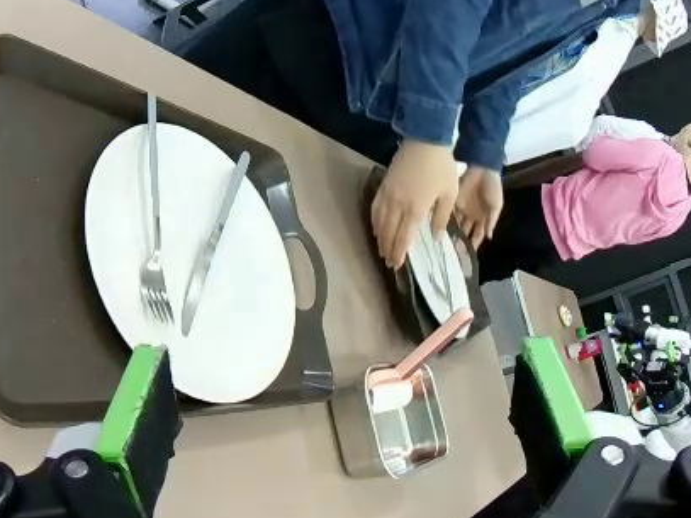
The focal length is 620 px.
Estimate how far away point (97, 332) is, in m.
0.424
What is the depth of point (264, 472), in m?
0.514
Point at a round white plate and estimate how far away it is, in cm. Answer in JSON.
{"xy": [233, 354], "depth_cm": 52.3}
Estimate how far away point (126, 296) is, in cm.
44.8
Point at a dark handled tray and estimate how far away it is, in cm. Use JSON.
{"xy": [53, 354], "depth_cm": 38.3}
